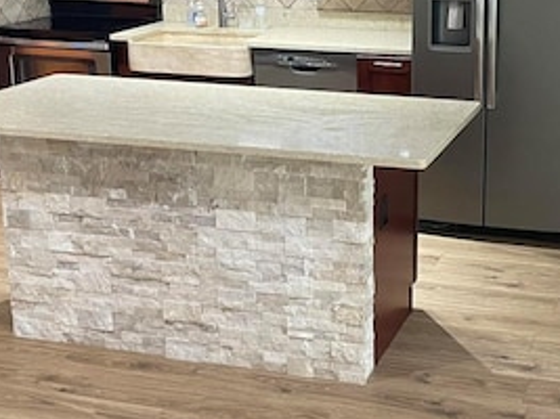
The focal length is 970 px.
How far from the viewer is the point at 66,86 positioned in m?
3.99

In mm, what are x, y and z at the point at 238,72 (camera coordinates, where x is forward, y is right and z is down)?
(5191, -220, -738)

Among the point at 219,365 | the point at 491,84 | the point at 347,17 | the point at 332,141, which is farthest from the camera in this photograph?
the point at 347,17

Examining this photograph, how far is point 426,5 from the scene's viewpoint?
14.8 ft

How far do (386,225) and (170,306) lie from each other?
0.84 meters

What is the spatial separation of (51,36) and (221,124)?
271 centimetres

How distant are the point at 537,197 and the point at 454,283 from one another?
69 centimetres

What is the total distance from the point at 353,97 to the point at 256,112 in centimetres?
41

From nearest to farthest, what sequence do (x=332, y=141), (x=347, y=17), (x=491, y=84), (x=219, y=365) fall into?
(x=332, y=141) → (x=219, y=365) → (x=491, y=84) → (x=347, y=17)

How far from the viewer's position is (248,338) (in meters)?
3.52

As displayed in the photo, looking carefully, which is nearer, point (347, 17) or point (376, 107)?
point (376, 107)

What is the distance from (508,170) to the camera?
4.55m

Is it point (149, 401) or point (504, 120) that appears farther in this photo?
point (504, 120)

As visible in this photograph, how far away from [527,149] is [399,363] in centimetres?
149

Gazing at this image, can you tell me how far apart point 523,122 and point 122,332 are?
206 cm

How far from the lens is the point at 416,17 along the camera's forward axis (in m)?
4.53

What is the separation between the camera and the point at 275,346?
348 cm

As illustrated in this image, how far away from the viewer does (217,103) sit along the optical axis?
3.60 metres

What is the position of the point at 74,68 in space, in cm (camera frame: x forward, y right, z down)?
(562, -116, -81)

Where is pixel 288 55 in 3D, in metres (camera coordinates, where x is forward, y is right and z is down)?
(5.05, 0.05, -0.81)

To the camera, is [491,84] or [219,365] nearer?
[219,365]

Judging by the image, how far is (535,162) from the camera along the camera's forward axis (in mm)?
4492

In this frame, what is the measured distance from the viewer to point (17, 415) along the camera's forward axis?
3.34m
